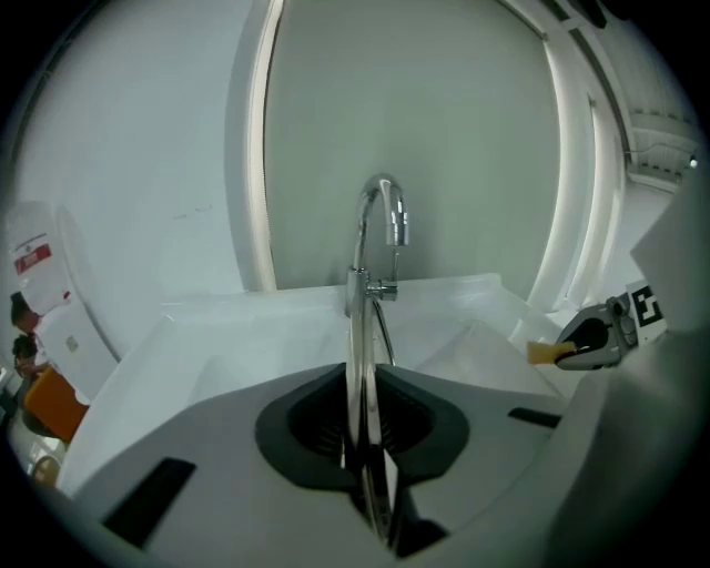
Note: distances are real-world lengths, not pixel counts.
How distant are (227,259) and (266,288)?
0.548 ft

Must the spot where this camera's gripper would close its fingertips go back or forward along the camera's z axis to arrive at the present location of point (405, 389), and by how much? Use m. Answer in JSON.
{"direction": "back", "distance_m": 0.041}

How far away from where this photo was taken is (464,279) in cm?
46.1

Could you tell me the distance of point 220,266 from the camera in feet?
1.03

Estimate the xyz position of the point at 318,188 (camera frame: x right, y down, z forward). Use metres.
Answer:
(-0.095, -0.257, 0.408)

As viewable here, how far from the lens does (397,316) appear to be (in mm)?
360

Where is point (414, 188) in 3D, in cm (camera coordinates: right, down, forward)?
(18.0, -28.6, 44.5)

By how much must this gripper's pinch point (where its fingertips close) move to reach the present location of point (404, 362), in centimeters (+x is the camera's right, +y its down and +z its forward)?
(10.4, 12.5, 23.6)

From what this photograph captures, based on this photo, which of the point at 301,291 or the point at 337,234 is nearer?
the point at 301,291

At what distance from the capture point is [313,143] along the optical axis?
1.169ft

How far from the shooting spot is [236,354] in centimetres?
27.1

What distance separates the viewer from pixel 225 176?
0.24m

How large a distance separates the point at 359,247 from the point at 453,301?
0.32 meters

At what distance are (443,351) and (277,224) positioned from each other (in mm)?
550

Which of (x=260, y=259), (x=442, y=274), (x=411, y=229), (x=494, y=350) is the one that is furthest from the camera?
(x=442, y=274)

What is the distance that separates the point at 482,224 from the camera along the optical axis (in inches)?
21.04

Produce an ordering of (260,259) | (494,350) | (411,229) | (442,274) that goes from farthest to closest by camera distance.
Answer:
(442,274) → (411,229) → (260,259) → (494,350)

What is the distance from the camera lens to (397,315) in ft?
1.19

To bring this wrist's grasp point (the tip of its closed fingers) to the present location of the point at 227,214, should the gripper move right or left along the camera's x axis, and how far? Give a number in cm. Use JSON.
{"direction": "left", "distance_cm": 26.2}

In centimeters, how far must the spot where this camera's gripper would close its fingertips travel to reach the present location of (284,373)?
27.7

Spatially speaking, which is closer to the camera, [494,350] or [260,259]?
[494,350]

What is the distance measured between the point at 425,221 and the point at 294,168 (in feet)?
1.37

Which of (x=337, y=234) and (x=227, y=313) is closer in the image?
(x=227, y=313)

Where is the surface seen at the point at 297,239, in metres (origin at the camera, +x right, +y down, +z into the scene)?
(-0.161, -0.127, 0.454)

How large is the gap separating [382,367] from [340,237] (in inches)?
16.75

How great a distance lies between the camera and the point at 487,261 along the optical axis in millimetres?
615

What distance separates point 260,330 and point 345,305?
186 mm
